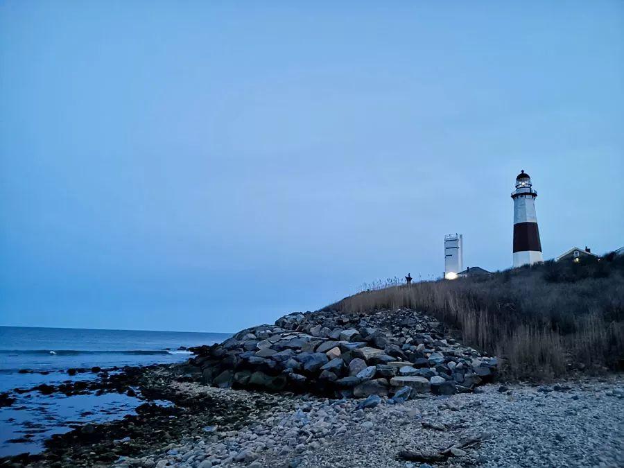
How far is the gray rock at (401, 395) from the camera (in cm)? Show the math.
Opposite edges: (391, 400), (412, 390)
Actual size: about 43.2 cm
Apparent size = sqrt((412 - 391)^2 + (400 - 390)^2) = 23 px
Focal length: about 410 px
Depth = focal length * actual size / apparent size = 410 * 43.2 / 23 = 770.1 cm
